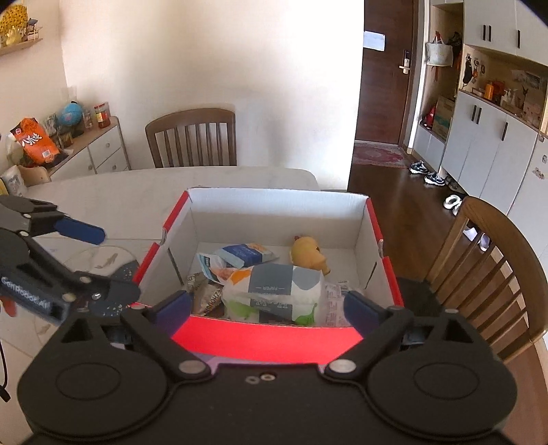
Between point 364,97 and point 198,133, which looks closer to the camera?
point 198,133

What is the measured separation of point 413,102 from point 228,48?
2.316 metres

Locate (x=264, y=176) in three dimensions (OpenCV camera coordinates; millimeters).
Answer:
(-10, -143, 613)

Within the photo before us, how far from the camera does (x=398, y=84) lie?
2224 millimetres

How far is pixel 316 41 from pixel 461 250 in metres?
1.570

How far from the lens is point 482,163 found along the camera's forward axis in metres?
1.380

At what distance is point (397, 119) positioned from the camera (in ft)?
8.263

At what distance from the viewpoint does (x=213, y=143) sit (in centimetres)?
121.9

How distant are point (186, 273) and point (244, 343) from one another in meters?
0.178

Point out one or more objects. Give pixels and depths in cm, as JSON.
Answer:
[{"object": "tissue pack", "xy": [277, 291], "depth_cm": 25.9}, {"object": "side dresser", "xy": [86, 151], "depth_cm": 91.6}, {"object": "yellow plush toy", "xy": [308, 257], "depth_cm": 34.7}, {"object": "red cardboard box", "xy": [271, 334], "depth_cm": 21.6}, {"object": "blue snack packet", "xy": [245, 253], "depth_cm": 35.4}]

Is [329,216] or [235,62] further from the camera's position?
[235,62]

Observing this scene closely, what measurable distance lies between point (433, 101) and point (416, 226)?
5.206ft

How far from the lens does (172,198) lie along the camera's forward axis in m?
0.553

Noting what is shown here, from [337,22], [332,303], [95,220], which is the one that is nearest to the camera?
[332,303]

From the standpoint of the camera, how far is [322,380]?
0.052 meters

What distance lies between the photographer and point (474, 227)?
1496 millimetres

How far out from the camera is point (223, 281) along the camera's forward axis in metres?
0.299

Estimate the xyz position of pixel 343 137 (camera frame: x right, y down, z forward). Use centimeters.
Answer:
(38.5, -49.7, 120.5)
